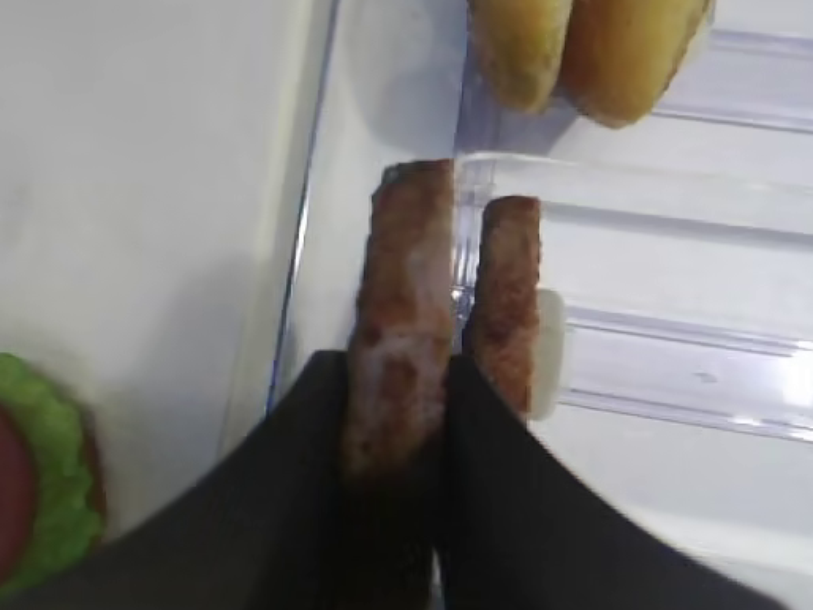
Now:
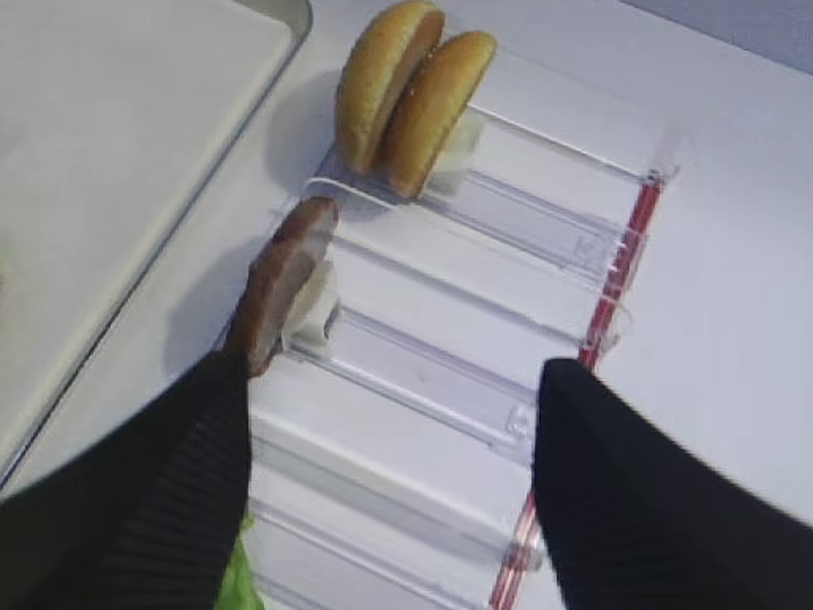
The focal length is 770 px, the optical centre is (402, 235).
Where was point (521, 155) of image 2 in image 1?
out of view
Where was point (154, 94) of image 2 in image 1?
[175, 70]
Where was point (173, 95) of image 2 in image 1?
[201, 63]
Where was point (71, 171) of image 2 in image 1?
[113, 226]
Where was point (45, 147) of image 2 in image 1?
[63, 203]
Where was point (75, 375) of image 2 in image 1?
hidden
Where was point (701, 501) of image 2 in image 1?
on the gripper
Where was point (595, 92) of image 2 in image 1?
out of view
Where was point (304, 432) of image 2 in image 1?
hidden
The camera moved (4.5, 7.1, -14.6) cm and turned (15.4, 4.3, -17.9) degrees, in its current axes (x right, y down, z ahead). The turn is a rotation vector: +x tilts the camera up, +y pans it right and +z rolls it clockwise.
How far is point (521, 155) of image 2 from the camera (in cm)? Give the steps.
Same point in image 1: out of view, so can't triangulate
Depth by eye ≈ 45.9 cm
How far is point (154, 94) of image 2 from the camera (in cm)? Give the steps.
Same point in image 1: (175, 70)
Lens distortion: small
Corrected for the turn = (175, 70) rotated by (-15.4, -4.3, 17.9) degrees = (150, 205)
Shift in y = 205 - 94 = 111 px
Pixels from centre = 205 - 235 = -30 px
Depth = (focal length × move down - pixels from centre × move ahead) / shift = (770 × 7.1 - (-30) × (-14.6)) / 111 = (5467 - 438) / 111 = 5029 / 111 = 45.3 cm
